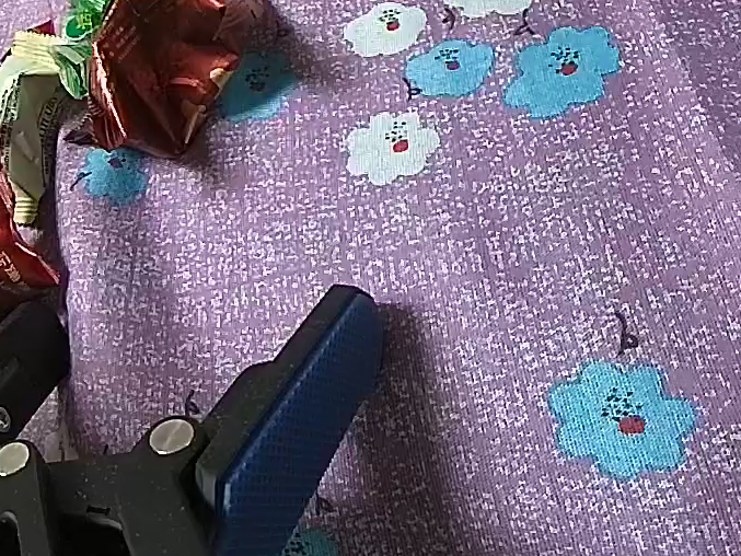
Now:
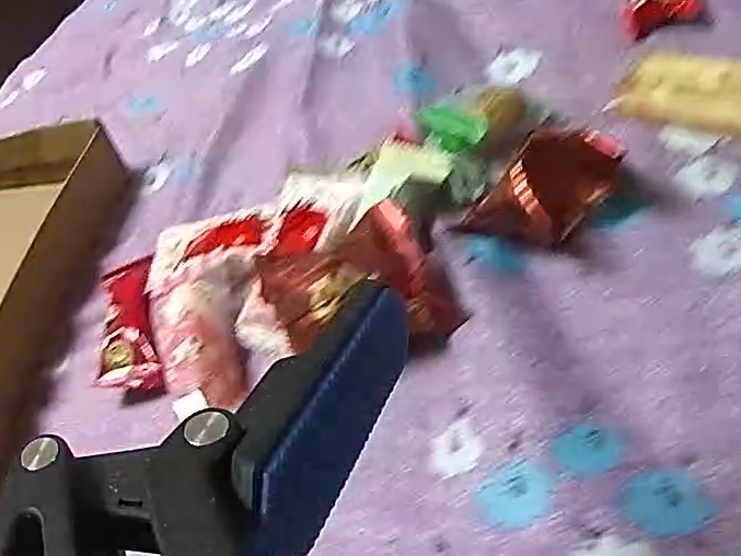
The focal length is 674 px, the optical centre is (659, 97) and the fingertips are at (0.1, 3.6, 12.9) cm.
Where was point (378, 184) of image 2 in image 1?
out of view
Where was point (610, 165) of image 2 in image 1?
[215, 26]
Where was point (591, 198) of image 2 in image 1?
[212, 76]
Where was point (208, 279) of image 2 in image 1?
out of view
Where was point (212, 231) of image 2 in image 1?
out of view
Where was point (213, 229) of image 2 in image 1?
out of view
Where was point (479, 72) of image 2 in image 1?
out of view
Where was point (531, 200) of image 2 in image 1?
[110, 89]
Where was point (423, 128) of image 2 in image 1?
[69, 6]
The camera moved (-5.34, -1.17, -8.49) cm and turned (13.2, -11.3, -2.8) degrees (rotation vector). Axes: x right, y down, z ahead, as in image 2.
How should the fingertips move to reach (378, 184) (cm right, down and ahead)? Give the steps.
Match in image 1: out of view, so can't triangulate
Depth ≈ 23.7 cm
Right of the camera ≈ -10.6 cm
Down from the camera ≈ 3.3 cm
Offset = (right, down, depth) − fingertips = (-10.6, 3.3, 23.7) − (0.1, 3.6, 12.9) = (-10.7, -0.3, 10.8) cm
Is that point where the fingertips would close? no
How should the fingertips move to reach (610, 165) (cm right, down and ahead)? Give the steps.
Match in image 1: (215, 26)
Lens distortion: too large to triangulate
Depth ≈ 22.5 cm
Right of the camera = (x − centre x) × depth ÷ focal length = (610 − 659) × 22.5 ÷ 674 = -1.6 cm
Down from the camera = (y − centre y) × depth ÷ focal length = (165 − 97) × 22.5 ÷ 674 = 2.3 cm
Offset = (right, down, depth) − fingertips = (-1.6, 2.3, 22.5) − (0.1, 3.6, 12.9) = (-1.7, -1.3, 9.6) cm
Is that point where the fingertips would close? no
